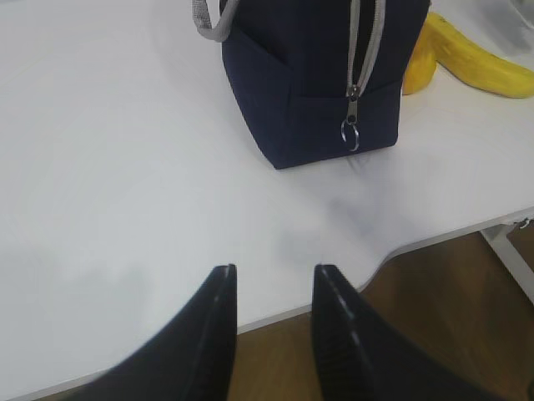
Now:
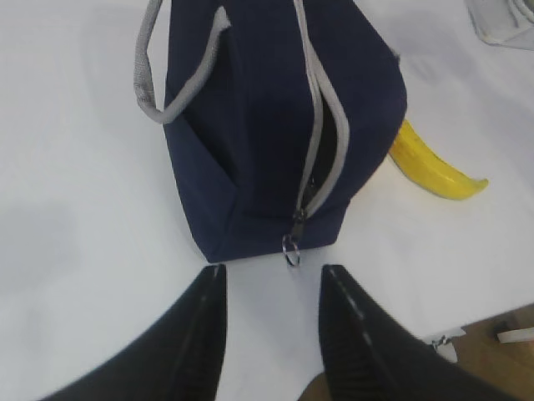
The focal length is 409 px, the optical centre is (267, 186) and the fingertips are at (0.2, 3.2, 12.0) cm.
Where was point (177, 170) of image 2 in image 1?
[237, 90]
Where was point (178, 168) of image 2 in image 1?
[238, 87]
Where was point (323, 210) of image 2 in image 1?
[375, 86]
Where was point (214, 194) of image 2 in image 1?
[271, 89]
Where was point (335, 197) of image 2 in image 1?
[384, 68]
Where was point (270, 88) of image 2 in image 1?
out of view
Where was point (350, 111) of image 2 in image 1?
out of view
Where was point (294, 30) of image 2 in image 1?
out of view
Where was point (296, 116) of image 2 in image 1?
out of view
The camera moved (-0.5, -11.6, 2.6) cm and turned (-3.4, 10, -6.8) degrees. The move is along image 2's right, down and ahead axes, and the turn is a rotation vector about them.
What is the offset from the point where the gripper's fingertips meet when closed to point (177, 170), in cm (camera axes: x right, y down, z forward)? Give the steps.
In image 1: (237, 90)
Lens distortion: small
With the camera's turn undone = (237, 90) rotated by (3.4, -10, 6.8) degrees = (176, 54)
Disparity in y = 54 - 170 = -116 px
Pixels from centre = 54 - 186 = -132 px
Depth = (focal length × move down - pixels from centre × move ahead) / disparity = (409 × (-11.6) - (-132) × 2.6) / (-116) = (-4744.4 - (-343.2)) / (-116) = -4401.2 / (-116) = 37.9 cm
Right of the camera = (x - centre x) × depth / focal length = (177 - 267) × 37.9 / 409 = -8.3 cm
Down from the camera = (y - centre y) × depth / focal length = (170 - 186) × 37.9 / 409 = -1.5 cm
From the fingertips = (right, down, depth) - fingertips = (-8.3, -1.5, 37.9) - (0.2, 3.2, 12.0) = (-8.5, -4.7, 25.9) cm
Between the fingers? no
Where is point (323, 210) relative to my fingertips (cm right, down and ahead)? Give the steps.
In image 1: (375, 86)
Lens distortion: small
With the camera's turn undone = (375, 86) rotated by (3.4, -10, 6.8) degrees = (315, 73)
Disparity in y = 73 - 210 = -137 px
Pixels from centre = 73 - 186 = -113 px
Depth = (focal length × move down - pixels from centre × move ahead) / disparity = (409 × (-11.6) - (-113) × 2.6) / (-137) = (-4744.4 - (-293.8)) / (-137) = -4450.6 / (-137) = 32.5 cm
Right of the camera = (x - centre x) × depth / focal length = (323 - 267) × 32.5 / 409 = 4.4 cm
Down from the camera = (y - centre y) × depth / focal length = (210 - 186) × 32.5 / 409 = 1.9 cm
From the fingertips = (right, down, depth) - fingertips = (4.4, 1.9, 32.5) - (0.2, 3.2, 12.0) = (4.2, -1.3, 20.5) cm
Between the fingers? no
